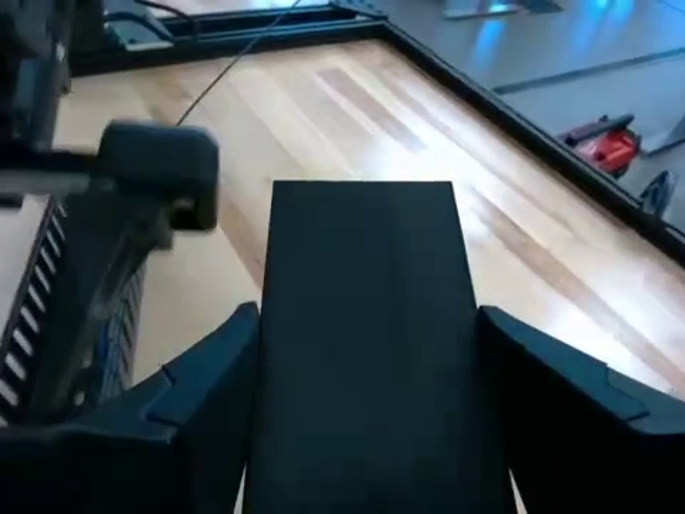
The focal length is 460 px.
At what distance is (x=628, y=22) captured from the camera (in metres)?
3.395

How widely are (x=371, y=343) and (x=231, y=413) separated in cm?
3.1

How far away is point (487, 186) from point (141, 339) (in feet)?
1.067

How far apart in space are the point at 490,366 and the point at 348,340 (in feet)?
0.095

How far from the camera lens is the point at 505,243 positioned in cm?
39.0

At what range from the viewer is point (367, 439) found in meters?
0.084

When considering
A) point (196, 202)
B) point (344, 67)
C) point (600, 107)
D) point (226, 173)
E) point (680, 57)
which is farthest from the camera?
point (680, 57)

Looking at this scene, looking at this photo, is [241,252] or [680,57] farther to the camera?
[680,57]

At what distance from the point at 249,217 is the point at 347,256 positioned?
267mm

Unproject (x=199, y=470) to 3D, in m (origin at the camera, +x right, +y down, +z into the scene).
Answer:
(-0.020, 0.030, 0.065)

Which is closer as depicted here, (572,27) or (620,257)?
(620,257)

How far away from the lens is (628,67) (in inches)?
110.98

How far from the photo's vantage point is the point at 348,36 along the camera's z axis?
591 mm

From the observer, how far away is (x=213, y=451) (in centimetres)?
7.0

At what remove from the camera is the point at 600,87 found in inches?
100.43

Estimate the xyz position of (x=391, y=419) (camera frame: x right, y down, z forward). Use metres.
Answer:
(0.009, 0.030, 0.086)

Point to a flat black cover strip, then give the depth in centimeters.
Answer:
[368, 329], 9.6 centimeters

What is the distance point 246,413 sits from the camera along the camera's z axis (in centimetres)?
8.6
